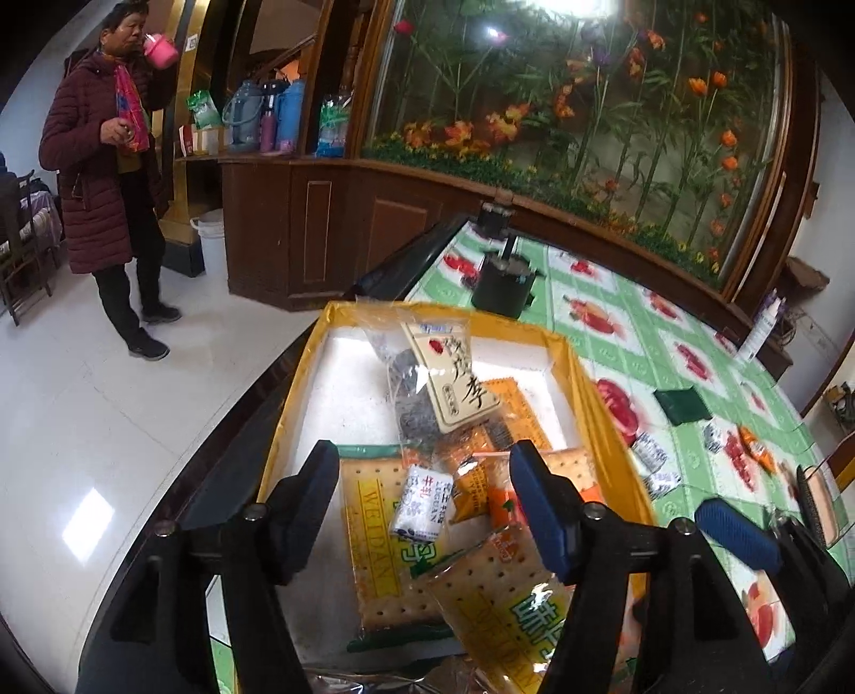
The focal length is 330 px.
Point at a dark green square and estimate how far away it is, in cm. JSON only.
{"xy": [682, 405], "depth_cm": 28.6}
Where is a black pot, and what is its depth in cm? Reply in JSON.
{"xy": [502, 288], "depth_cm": 32.3}
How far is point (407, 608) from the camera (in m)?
0.110
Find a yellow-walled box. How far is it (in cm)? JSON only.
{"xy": [297, 405], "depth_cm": 17.0}
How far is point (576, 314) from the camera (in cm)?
40.3
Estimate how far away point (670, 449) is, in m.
0.244
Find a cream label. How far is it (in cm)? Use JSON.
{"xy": [455, 385], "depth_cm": 16.4}
